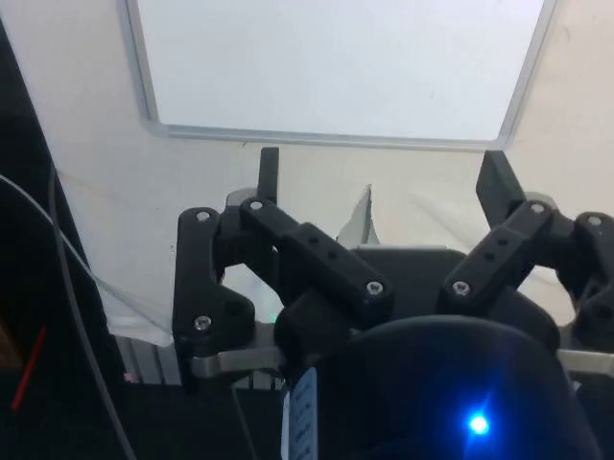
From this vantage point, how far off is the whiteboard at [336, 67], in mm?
574 mm.
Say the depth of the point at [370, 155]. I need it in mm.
656 mm.
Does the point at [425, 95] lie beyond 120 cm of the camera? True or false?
False.
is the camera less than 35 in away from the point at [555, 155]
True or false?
True.
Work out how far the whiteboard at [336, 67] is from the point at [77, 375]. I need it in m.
0.845 m.
